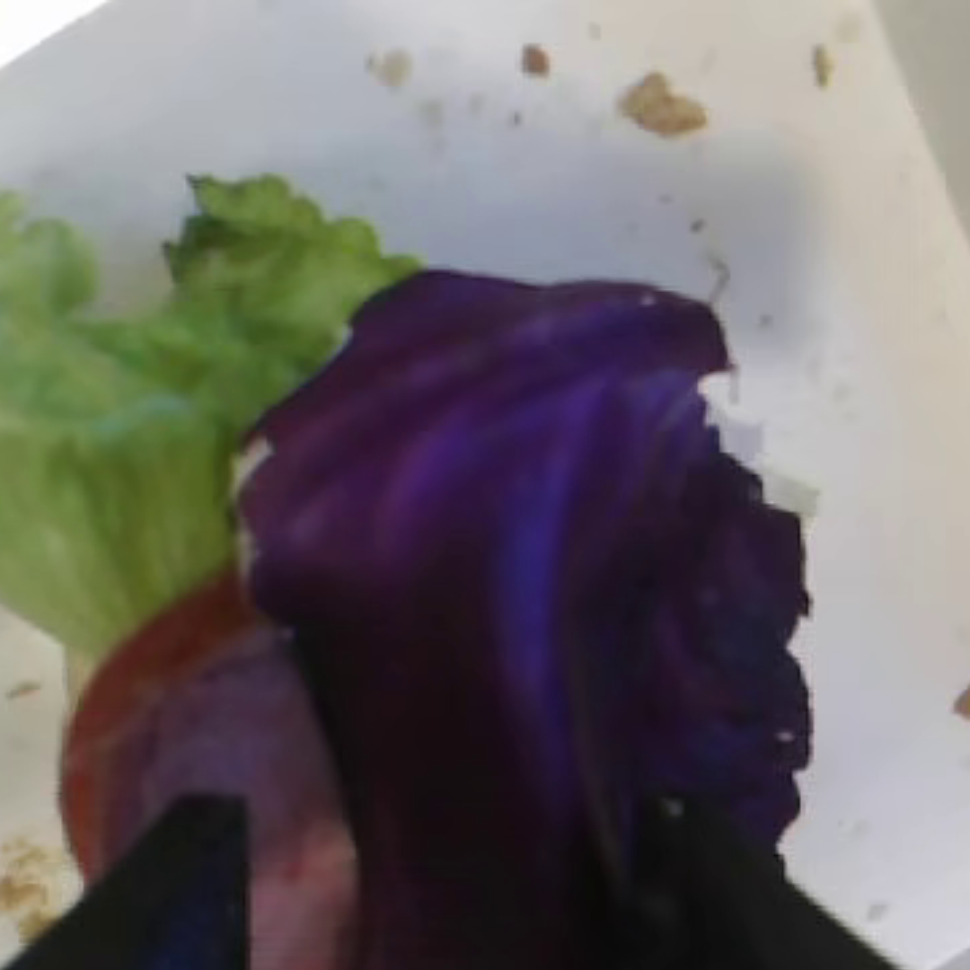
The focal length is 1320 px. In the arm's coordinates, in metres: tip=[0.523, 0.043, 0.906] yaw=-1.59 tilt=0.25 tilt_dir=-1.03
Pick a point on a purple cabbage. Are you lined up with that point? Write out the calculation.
Purple cabbage: at (521, 564)
Where the gripper would land: (443, 889)
Offset right in the picture: about 0.005 m
Offset up in the picture: about 0.031 m
Picture right, in the arm's axes = (cos(yaw), sin(yaw)) = (cos(-1.59), sin(-1.59)) = (-0.019, -1.000)
Picture up, in the arm's axes = (-sin(yaw), cos(yaw)) = (1.000, -0.019)
Move = offset right * picture right + offset up * picture up = 0.005 * (-0.019, -1.000) + 0.031 * (1.000, -0.019) = (0.031, -0.006) m
Goal = tip + move = (0.523, 0.043) + (0.031, -0.006) = (0.554, 0.037) m
Distance to move = sqrt(0.031^2 + (-0.006)^2) = 0.032 m
Lined up (within 0.02 m)? 0.032 >= 0.02, so no
